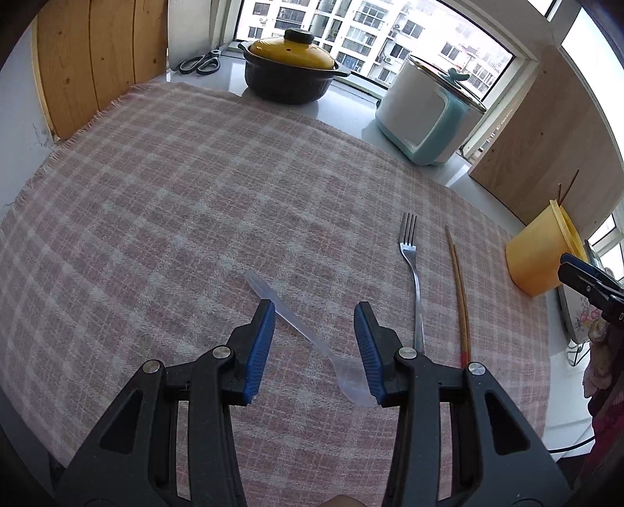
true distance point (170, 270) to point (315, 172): 190 mm
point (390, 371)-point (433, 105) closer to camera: point (390, 371)
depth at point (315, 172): 274 mm
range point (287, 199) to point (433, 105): 259 mm
